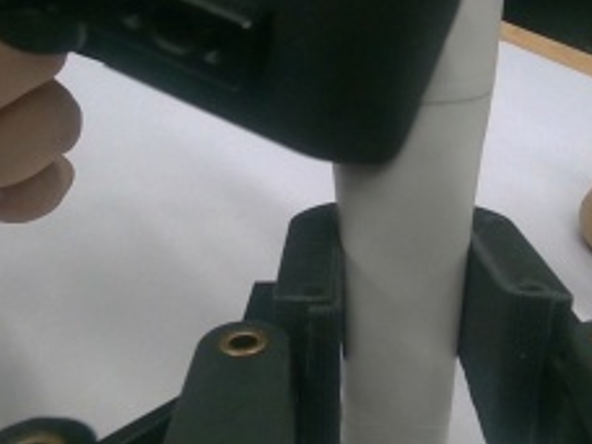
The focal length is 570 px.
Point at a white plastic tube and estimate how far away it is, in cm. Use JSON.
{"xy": [406, 198], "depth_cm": 7.5}
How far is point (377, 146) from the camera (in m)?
0.068
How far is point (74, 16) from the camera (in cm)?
6.3
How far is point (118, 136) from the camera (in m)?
0.299
